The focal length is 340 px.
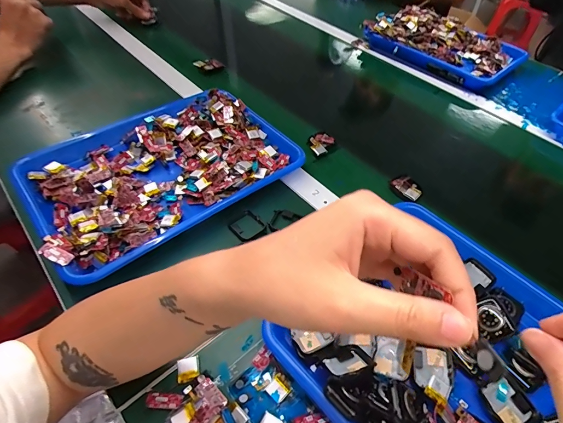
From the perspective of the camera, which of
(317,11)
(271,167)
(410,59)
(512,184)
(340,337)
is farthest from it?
(317,11)

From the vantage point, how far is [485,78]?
2.242 feet

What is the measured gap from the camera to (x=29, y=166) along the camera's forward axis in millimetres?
510

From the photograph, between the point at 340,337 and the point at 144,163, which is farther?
the point at 144,163

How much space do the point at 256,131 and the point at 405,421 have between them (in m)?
0.428

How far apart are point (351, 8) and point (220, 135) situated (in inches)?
34.14

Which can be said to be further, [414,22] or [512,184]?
[512,184]

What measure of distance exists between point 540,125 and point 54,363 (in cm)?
78.3

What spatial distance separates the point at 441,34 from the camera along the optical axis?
0.803m

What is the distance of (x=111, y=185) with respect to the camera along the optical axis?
0.491 m

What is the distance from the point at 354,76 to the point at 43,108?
1.117 m

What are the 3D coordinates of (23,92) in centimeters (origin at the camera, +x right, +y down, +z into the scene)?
(-49.4, -22.9, 70.9)

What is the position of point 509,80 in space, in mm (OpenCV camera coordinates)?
(518, -297, 734)

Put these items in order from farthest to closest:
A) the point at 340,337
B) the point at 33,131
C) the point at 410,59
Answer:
1. the point at 410,59
2. the point at 33,131
3. the point at 340,337

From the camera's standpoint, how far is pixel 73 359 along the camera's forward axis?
255mm

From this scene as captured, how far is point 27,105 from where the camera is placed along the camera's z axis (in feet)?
2.271

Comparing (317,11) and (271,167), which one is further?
(317,11)

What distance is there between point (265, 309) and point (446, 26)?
92.8cm

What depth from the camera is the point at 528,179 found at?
0.969 metres

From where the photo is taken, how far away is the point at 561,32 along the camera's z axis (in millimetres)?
880

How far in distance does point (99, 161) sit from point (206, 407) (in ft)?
1.312

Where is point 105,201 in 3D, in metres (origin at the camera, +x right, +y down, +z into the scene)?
(-0.222, -0.012, 0.459)

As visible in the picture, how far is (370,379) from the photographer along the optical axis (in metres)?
0.283
